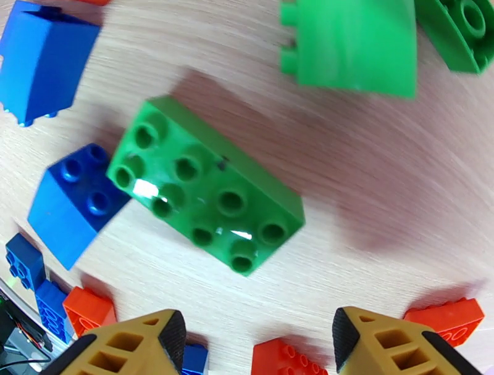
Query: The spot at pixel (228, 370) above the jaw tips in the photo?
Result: No
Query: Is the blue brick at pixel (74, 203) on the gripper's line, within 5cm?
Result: No
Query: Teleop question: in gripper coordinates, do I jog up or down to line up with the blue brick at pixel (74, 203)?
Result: up
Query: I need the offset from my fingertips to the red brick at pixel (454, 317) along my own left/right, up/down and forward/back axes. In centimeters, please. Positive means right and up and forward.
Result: (11.8, -3.0, 0.2)
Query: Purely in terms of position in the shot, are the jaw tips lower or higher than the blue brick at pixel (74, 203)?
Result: Lower
